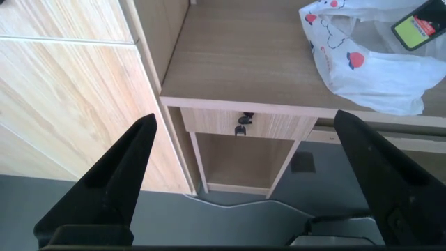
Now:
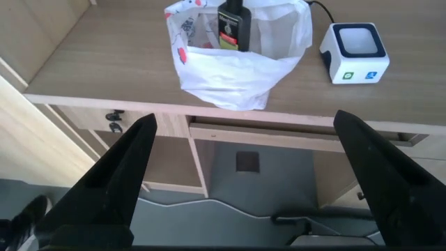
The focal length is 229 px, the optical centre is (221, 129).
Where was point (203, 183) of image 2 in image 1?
[274, 184]
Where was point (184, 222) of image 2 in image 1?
[247, 224]
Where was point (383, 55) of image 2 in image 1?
out of view
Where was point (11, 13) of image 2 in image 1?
[157, 14]
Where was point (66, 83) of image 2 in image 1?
[201, 86]
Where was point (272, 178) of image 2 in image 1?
[329, 178]
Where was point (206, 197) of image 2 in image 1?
[267, 198]
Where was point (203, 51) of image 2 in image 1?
[384, 56]
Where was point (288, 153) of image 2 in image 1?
[341, 153]
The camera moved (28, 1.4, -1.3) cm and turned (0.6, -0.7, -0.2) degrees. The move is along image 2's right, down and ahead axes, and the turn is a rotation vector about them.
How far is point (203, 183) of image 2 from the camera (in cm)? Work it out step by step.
In image 1: (274, 184)
Lens distortion: small
Without the rotation = (274, 184) rotated by (-0.6, 0.7, 0.2) degrees = (277, 187)
Shift in x = 277 − 203 = 74 px
Pixels from centre = 277 − 221 = 56 px
Depth = (focal length × move right − pixels from centre × move ahead) ÷ shift = (229 × 28 − 56 × (-1.3)) ÷ 74 = (6412 − (-72.8)) ÷ 74 = 6484.8 ÷ 74 = 87.6 cm
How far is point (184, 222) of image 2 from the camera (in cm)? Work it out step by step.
In image 1: (247, 224)
Lens distortion: small
Without the rotation = (247, 224) rotated by (-0.6, 0.7, 0.2) degrees = (250, 227)
Shift in x = 250 − 184 = 66 px
Pixels from centre = 250 − 221 = 29 px
Depth = (focal length × move right − pixels from centre × move ahead) ÷ shift = (229 × 28 − 29 × (-1.3)) ÷ 66 = (6412 − (-37.7)) ÷ 66 = 6449.7 ÷ 66 = 97.7 cm
